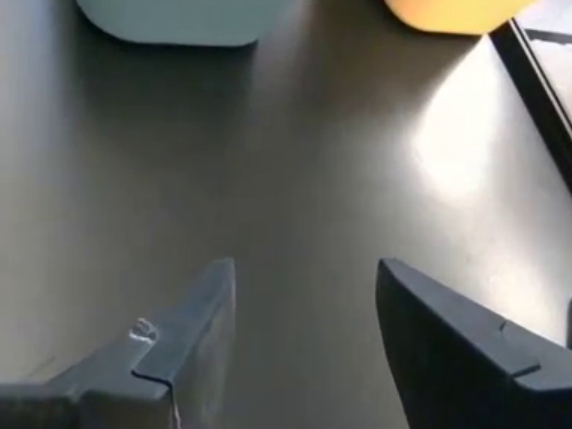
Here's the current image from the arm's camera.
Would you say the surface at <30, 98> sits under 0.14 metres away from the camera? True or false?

false

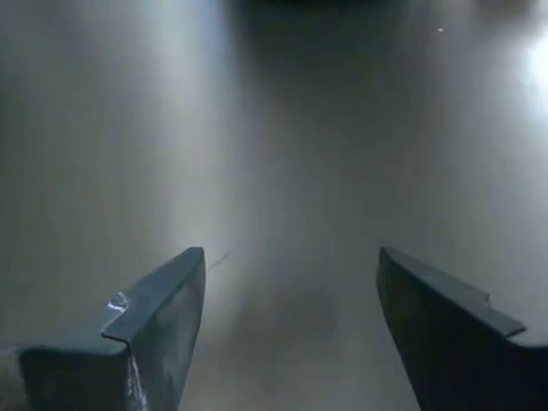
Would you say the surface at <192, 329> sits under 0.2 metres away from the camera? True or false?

true

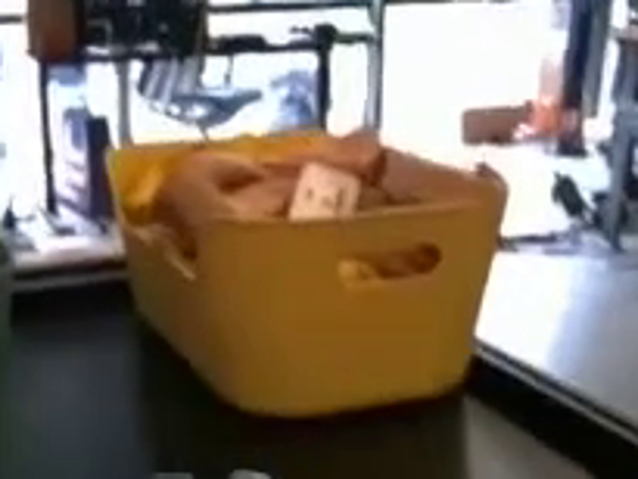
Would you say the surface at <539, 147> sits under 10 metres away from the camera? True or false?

true

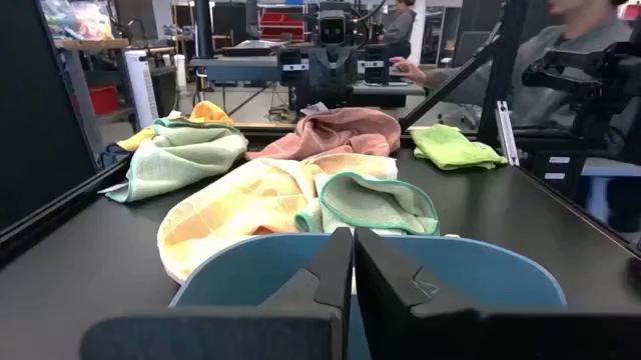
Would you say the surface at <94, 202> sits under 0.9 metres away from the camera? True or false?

true

